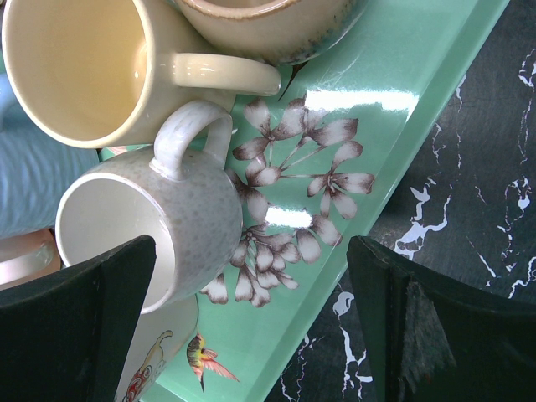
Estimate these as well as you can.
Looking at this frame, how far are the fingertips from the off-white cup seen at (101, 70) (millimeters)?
~146 mm
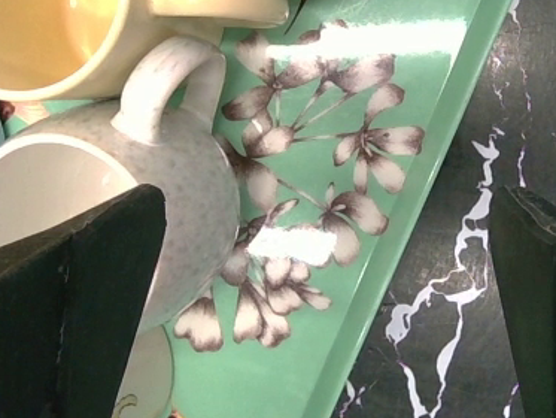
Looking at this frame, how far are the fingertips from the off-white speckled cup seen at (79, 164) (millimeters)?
~145 mm
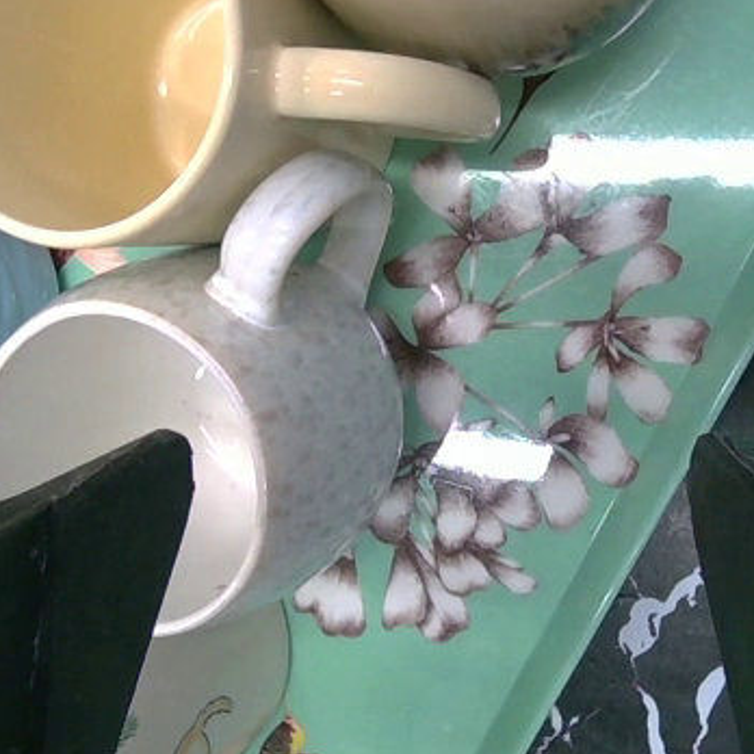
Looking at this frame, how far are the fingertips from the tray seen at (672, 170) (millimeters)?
~126 mm
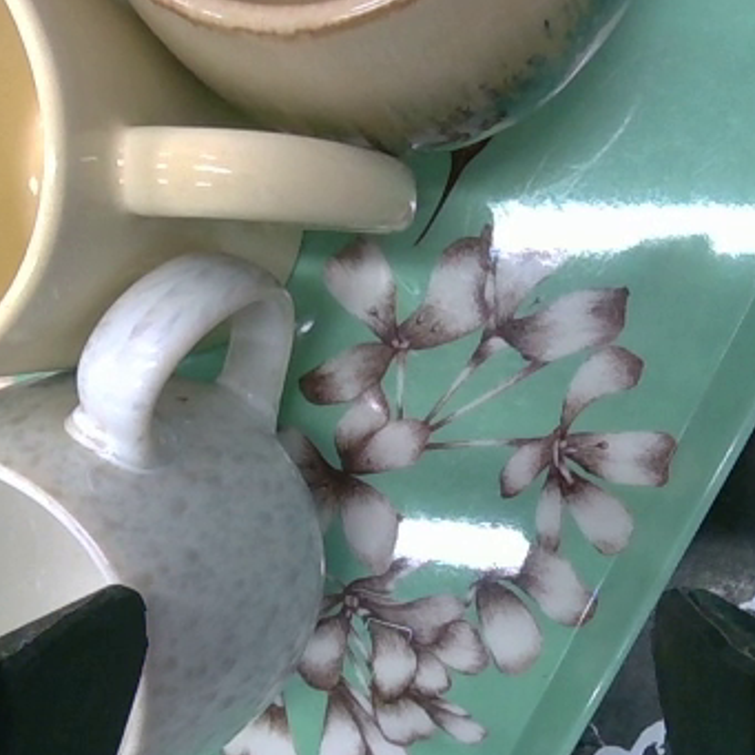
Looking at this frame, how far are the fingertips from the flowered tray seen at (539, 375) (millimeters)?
~87 mm
